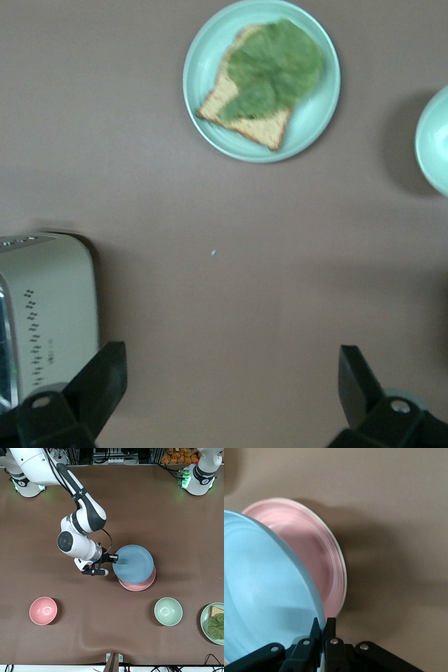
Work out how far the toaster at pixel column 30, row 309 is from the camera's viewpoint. Roughly 421 millimeters
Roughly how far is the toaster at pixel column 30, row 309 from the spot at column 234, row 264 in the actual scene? Roughly 253 millimeters
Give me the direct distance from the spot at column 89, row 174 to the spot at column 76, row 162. Roughly 26 millimeters
